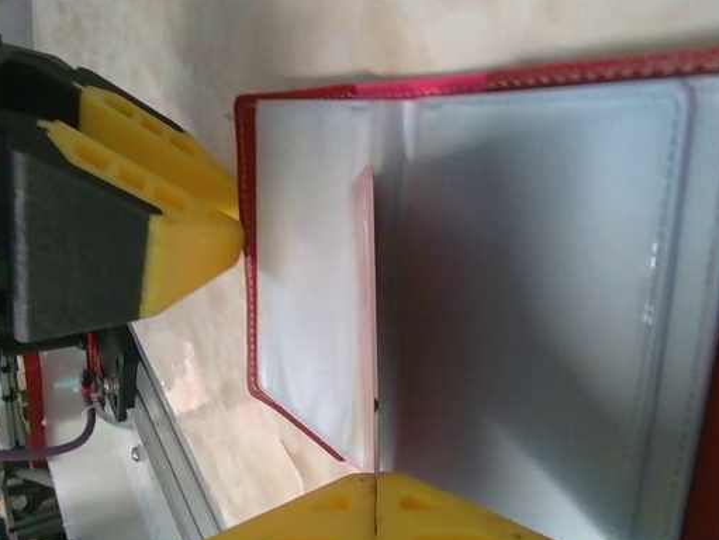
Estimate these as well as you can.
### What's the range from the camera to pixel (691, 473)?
Approximately 3.3 inches

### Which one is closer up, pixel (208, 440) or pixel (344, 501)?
Pixel (344, 501)

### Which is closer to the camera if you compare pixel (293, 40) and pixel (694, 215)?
Pixel (694, 215)

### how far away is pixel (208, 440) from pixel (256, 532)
Approximately 8.3 inches

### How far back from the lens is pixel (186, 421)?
Approximately 11.5 inches

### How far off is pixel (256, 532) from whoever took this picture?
Approximately 2.8 inches

